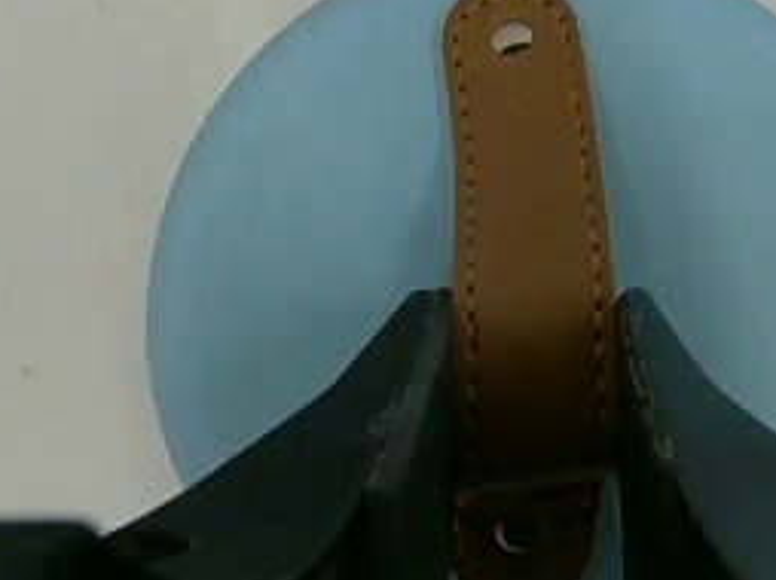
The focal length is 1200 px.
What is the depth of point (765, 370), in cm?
15.9
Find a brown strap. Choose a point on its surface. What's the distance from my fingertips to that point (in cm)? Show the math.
Where the fingertips would meet: at (530, 321), depth ≈ 14.9 cm
Brown strap: at (530, 227), depth ≈ 14.5 cm
Ahead = object depth − fingertip depth = 14.5 − 14.9 = -0.4 cm
Right of the fingertips ≈ 0.0 cm
Down from the fingertips ≈ -1.2 cm
Total distance = √(ahead² + right² + down²) = √((-0.4)² + 0.0² + (-1.2)²) = 1.3 cm
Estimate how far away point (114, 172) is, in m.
0.459
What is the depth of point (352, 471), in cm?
9.0
